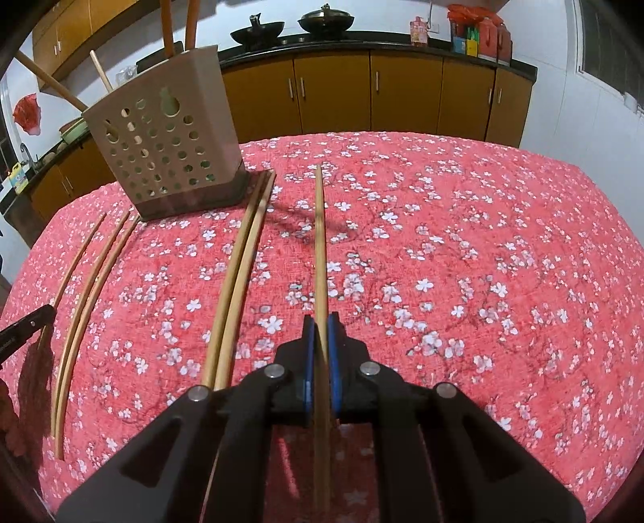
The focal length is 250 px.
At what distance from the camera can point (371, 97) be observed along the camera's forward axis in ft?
3.503

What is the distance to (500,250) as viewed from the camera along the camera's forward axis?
153 millimetres

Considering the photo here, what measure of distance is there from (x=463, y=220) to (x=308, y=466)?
0.199 m

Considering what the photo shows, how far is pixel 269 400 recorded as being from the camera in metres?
0.067

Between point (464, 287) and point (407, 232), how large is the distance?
0.058 metres

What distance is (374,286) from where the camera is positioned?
14.4 centimetres

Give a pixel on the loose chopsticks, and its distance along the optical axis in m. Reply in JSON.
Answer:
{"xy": [237, 290], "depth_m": 0.146}

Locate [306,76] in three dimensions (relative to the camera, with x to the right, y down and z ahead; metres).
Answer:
(-0.074, -0.917, 0.966)

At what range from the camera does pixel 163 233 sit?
0.199 m

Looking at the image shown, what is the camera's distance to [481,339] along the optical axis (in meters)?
0.113

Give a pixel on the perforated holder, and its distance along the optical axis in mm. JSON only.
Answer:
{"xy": [170, 148], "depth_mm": 161}

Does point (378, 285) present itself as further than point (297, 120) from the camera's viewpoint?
No

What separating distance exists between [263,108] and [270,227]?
1207mm

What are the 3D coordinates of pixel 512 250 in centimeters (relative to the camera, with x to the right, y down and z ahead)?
(15.1, -0.9, 15.1)

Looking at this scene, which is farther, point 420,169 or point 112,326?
point 420,169

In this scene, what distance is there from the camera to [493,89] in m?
0.933

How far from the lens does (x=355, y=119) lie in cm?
116.9

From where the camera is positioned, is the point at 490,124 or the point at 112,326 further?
the point at 490,124

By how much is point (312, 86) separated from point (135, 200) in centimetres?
116.3
